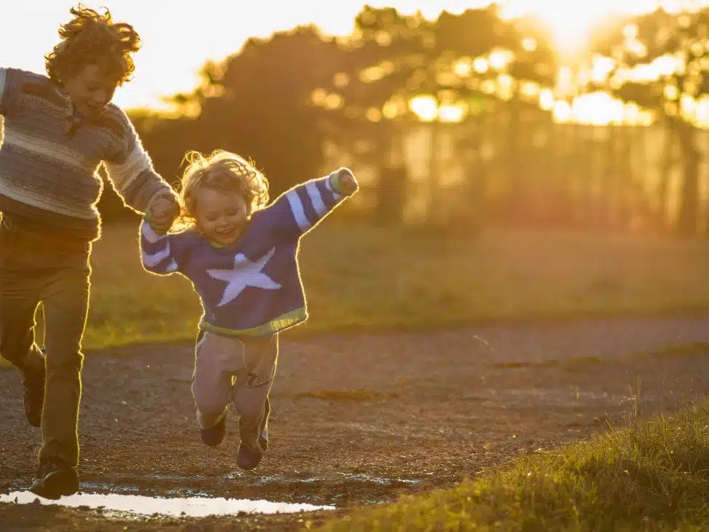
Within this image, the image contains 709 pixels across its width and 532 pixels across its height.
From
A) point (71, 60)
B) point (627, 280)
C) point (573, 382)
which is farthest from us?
point (627, 280)

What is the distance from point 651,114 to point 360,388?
25670 millimetres

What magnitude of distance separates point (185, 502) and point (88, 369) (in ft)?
12.6

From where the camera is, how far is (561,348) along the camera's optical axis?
11226mm

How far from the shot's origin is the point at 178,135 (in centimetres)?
2686

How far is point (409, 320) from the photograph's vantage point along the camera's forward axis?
510 inches

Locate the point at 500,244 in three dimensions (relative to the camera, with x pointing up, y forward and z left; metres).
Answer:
(0.42, 24.85, -2.87)

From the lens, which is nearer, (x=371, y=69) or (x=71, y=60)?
(x=71, y=60)

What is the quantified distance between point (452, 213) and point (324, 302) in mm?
12687

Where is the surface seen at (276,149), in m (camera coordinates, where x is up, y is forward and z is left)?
(2.56, 27.81, 1.72)

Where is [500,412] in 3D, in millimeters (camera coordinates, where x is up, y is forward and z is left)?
(-906, 7824, -899)

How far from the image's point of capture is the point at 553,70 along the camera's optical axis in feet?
105

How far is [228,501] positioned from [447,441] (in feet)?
5.96

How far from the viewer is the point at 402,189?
30.5 meters

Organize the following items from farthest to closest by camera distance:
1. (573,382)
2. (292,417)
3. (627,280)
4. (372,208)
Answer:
(372,208), (627,280), (573,382), (292,417)

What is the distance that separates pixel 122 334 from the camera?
36.2ft

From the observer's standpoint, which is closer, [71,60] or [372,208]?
[71,60]

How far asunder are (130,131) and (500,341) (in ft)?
22.1

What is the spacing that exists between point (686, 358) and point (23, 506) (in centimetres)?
697

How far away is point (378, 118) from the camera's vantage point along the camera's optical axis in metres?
30.9

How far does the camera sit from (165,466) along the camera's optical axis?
5.97m

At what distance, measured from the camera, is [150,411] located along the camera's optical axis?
7505mm

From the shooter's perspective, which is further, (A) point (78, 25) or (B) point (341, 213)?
(B) point (341, 213)
